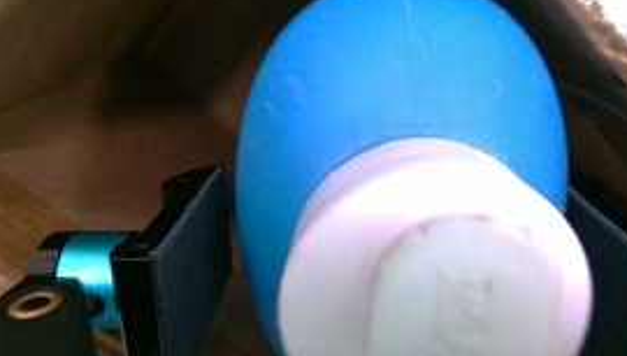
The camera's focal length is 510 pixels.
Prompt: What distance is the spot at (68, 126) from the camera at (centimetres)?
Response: 13.2

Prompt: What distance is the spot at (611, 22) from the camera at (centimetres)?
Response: 6.9

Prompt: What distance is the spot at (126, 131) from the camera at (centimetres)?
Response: 15.4

